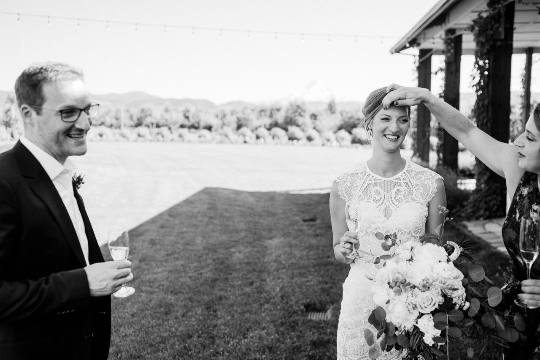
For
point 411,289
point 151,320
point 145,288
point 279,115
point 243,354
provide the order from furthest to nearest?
1. point 279,115
2. point 145,288
3. point 151,320
4. point 243,354
5. point 411,289

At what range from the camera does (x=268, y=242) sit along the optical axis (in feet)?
25.6

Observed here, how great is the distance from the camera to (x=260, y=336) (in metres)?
4.20

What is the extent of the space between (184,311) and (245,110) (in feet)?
108

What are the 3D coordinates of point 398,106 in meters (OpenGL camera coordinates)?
(0.73, 0.42, -2.40)

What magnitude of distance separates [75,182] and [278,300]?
334cm

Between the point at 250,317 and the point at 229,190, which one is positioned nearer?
the point at 250,317

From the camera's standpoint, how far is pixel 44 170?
1.86m

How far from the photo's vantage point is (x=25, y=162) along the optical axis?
1817mm

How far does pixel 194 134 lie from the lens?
111 ft

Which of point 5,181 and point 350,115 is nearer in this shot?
point 5,181

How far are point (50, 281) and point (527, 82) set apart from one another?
50.4 ft

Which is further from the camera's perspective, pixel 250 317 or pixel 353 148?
pixel 353 148

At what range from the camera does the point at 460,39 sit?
393 inches

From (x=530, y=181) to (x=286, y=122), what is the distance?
115 feet

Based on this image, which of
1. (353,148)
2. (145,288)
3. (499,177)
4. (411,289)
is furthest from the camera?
(353,148)

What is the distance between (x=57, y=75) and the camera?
1835 millimetres

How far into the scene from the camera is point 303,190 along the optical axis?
1406 centimetres

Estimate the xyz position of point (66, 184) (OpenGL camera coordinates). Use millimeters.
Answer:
(-967, -23, -2016)

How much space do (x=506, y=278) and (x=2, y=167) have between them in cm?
260

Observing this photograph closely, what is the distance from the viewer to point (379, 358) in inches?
93.0

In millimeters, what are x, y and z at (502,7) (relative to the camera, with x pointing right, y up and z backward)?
(3896, 2884, -7133)

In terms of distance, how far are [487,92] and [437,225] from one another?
6.23m
